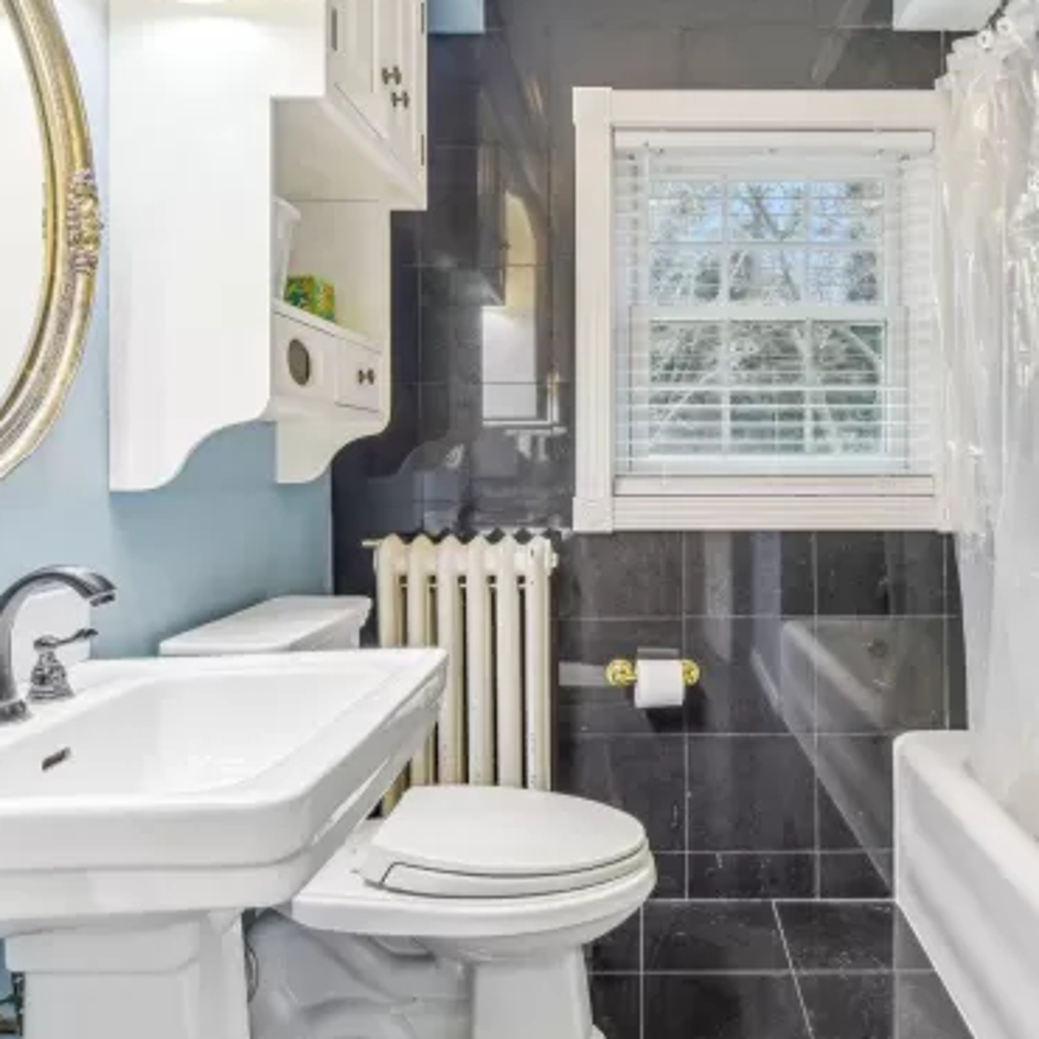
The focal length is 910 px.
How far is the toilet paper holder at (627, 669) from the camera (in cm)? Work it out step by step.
Edges: (604, 672), (701, 671)
Real size ≈ 23.1 cm
Apparent size = √((701 - 604)² + (672 - 671)²) = 97 px
Distance from the camera = focal length · real size / apparent size = 910 · 23.1 / 97 = 216.7 cm
